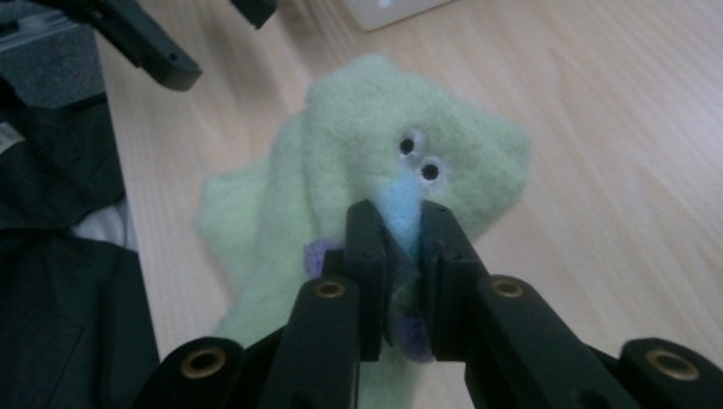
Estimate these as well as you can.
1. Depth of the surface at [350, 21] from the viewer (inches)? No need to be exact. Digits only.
9
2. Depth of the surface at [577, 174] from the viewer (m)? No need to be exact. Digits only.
0.19
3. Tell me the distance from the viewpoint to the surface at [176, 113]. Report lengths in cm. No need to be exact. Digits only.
22
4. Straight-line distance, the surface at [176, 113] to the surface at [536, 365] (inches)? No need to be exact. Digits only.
9
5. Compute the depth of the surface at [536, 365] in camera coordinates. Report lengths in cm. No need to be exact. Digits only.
5
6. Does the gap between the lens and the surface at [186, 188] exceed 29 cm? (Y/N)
N
